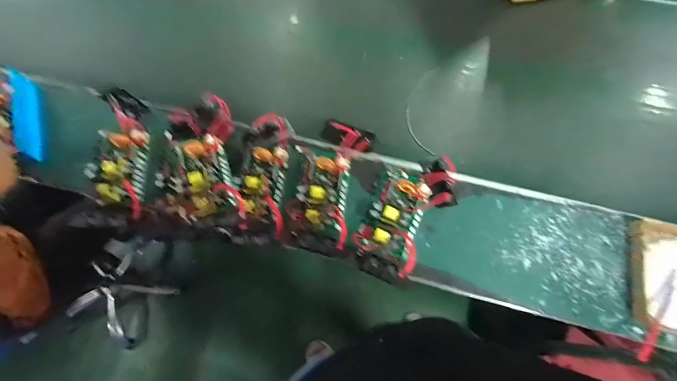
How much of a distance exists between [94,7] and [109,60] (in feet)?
0.65

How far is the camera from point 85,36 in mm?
1307

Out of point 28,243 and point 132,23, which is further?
point 132,23

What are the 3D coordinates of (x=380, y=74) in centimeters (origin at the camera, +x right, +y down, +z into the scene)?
(16.3, -45.2, 121.6)

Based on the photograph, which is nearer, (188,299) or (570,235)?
(570,235)

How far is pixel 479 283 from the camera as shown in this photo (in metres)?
0.73

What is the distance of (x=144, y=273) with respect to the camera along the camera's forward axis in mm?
1424

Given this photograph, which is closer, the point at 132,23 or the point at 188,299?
the point at 132,23

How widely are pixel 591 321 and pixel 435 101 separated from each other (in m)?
0.84

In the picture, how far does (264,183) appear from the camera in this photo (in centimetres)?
77.9

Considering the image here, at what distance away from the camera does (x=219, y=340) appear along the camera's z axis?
58.49 inches

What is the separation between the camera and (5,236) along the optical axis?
0.81 meters

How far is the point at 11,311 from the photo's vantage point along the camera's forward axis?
0.80 m

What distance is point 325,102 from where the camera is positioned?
4.511ft

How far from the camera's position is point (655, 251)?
67.4 cm

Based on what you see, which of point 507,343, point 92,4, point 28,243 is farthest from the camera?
point 92,4

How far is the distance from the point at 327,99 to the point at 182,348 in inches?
50.90

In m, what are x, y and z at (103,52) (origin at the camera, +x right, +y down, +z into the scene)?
(-0.999, -0.589, 1.332)

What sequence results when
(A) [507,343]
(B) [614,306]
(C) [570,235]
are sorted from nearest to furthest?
(B) [614,306] → (C) [570,235] → (A) [507,343]

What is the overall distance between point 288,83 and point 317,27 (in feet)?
0.89

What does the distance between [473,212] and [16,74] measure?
4.217ft

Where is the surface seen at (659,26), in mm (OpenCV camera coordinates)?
(982, -503, 958)

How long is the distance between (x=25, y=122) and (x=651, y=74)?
1945 millimetres
